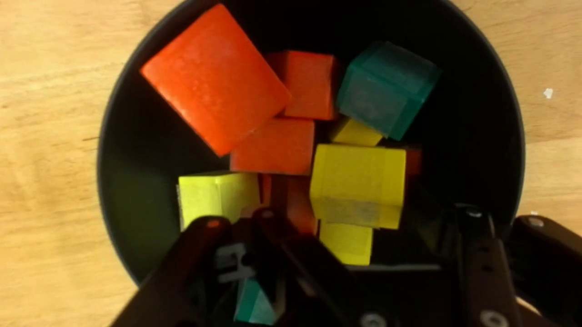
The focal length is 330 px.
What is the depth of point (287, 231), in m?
0.109
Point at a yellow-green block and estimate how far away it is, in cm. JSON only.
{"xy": [346, 239], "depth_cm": 16.8}
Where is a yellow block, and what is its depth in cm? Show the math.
Location: (356, 191)
Opposite edges: (311, 183), (404, 189)
Size in the image = √((404 - 311)² + (189 - 183)²) = 93 px
Actual size ≈ 3.9 cm
Distance = focal length × actual size / size in the image = 330 × 3.9 / 93 = 13.8 cm
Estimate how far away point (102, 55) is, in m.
0.179
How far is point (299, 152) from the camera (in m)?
0.148
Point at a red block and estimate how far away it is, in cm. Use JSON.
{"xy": [275, 151], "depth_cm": 14.8}
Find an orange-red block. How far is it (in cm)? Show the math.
Location: (209, 73)
Opposite edges: (179, 35), (256, 128)
Size in the image = √((256 - 179)² + (128 - 35)²) = 121 px
Actual size ≈ 4.4 cm
Distance = focal length × actual size / size in the image = 330 × 4.4 / 121 = 12.0 cm
